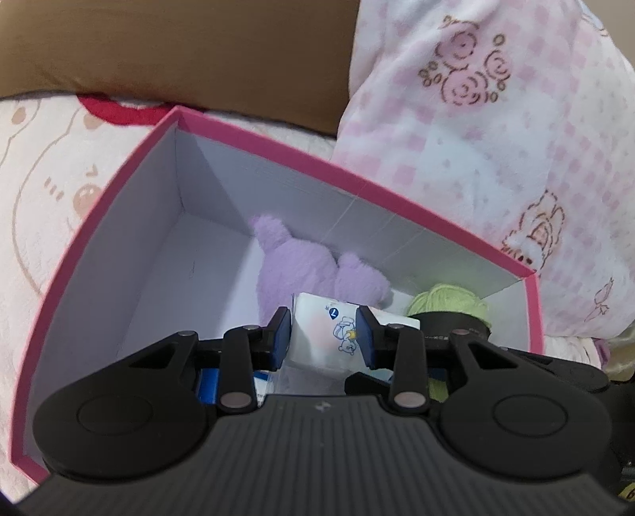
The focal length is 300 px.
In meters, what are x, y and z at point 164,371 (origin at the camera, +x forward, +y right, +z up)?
(0.067, -0.042, -0.033)

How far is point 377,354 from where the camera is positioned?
10.0cm

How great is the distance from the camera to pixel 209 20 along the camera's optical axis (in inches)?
7.75

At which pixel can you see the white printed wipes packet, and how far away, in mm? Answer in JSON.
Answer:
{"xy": [322, 334], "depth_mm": 141}

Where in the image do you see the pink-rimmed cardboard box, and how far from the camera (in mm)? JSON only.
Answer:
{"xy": [254, 137], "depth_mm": 154}

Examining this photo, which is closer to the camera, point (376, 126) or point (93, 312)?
point (93, 312)

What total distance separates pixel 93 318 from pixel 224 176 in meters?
0.121

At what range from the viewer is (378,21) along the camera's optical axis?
0.602 feet

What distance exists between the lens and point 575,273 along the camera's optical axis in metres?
0.262

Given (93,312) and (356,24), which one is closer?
(93,312)

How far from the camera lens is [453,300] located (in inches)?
8.29

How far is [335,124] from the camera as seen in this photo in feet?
0.957

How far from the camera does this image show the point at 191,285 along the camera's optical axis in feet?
0.692

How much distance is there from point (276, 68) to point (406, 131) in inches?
5.30

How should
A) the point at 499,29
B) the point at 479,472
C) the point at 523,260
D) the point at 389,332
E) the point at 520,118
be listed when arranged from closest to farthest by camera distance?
the point at 479,472 → the point at 389,332 → the point at 499,29 → the point at 520,118 → the point at 523,260

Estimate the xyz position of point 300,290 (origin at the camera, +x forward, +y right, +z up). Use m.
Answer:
(0.199, -0.014, -0.028)

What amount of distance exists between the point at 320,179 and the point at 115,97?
289 millimetres

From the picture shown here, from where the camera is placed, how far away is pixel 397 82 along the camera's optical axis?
195mm

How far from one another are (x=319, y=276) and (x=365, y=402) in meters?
0.149
